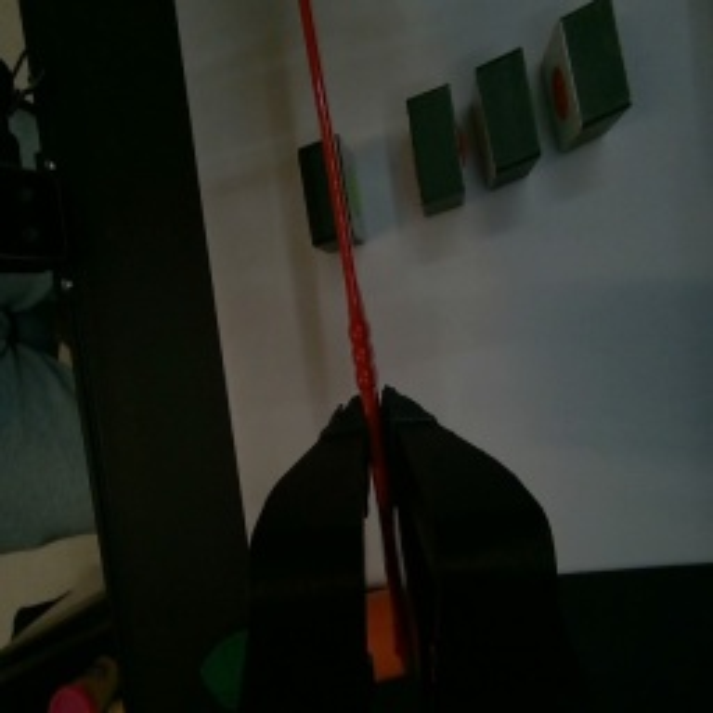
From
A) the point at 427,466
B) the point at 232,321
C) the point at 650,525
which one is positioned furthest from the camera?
the point at 232,321

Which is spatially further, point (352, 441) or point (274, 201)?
point (274, 201)

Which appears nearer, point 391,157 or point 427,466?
point 427,466

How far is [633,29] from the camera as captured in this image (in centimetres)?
20.9

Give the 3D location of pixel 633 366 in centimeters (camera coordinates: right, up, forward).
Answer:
(13.7, -0.3, 21.6)

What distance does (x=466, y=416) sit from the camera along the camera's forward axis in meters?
0.24

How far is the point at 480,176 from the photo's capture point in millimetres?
228

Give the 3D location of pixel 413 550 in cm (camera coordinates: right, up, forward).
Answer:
(1.3, -3.6, 10.8)

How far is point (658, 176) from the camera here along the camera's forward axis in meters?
0.21

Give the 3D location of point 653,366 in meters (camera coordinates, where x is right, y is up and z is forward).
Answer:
(0.146, -0.003, 0.214)

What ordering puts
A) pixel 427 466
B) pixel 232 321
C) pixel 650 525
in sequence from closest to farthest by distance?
pixel 427 466
pixel 650 525
pixel 232 321

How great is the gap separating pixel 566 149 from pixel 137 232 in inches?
9.88

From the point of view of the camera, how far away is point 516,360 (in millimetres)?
228

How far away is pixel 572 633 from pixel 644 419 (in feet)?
0.31

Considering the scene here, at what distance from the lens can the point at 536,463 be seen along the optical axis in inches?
9.04

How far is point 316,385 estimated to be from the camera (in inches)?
9.98

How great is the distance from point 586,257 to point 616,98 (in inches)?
2.21

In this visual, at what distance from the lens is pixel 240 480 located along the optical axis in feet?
0.88

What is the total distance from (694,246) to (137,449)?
32.7cm

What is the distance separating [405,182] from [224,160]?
0.356 ft

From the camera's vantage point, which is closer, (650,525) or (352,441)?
(352,441)

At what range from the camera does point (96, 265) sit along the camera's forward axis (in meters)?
0.28

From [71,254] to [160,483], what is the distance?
12.8cm
